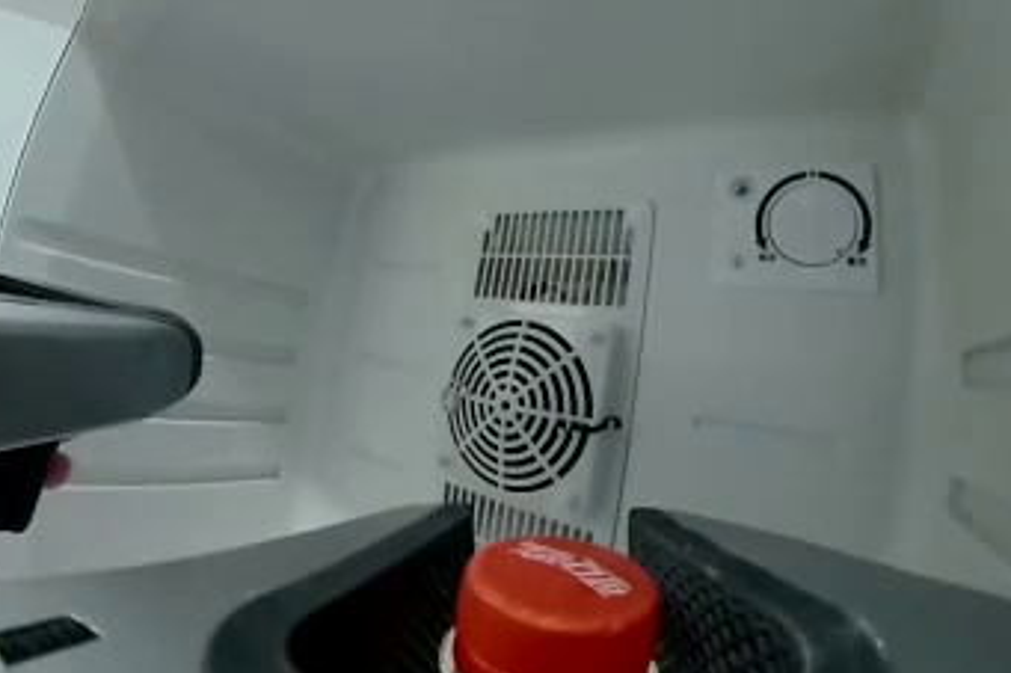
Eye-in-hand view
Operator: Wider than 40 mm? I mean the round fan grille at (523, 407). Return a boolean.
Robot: true
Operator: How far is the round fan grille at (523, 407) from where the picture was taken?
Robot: 8.2 in
